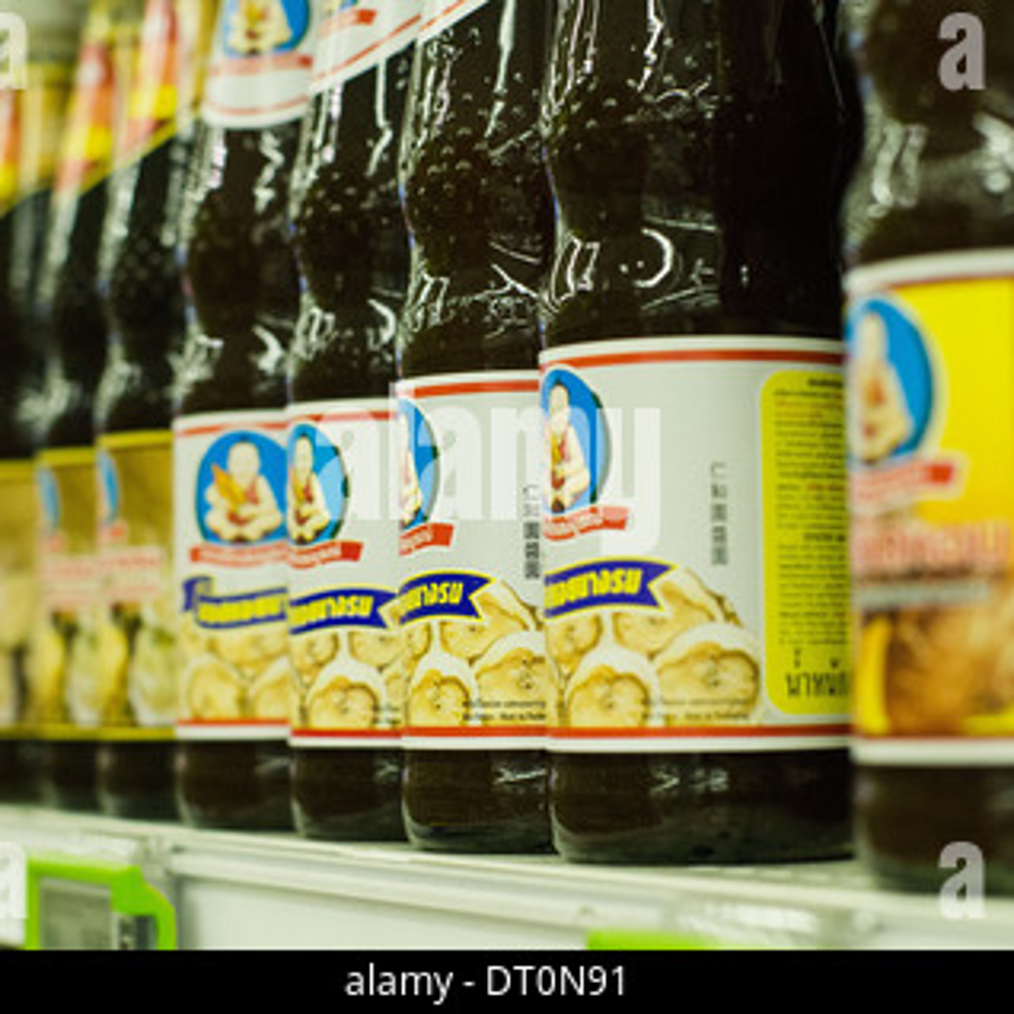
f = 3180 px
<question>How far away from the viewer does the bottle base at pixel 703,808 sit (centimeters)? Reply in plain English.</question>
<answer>From the lens, the bottle base at pixel 703,808 is about 73.8 centimeters away.</answer>
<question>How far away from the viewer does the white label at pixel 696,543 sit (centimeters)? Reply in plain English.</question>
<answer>From the lens, the white label at pixel 696,543 is about 73.7 centimeters away.</answer>
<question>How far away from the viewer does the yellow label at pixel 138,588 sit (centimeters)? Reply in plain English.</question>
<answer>From the lens, the yellow label at pixel 138,588 is about 98.5 centimeters away.</answer>
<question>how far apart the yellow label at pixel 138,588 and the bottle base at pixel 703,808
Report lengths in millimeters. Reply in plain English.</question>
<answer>The yellow label at pixel 138,588 and the bottle base at pixel 703,808 sit about 297 millimeters from each other.</answer>
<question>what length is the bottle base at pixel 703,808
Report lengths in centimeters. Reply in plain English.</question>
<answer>Taking its longest dimension, the bottle base at pixel 703,808 measures about 7.0 centimeters.</answer>
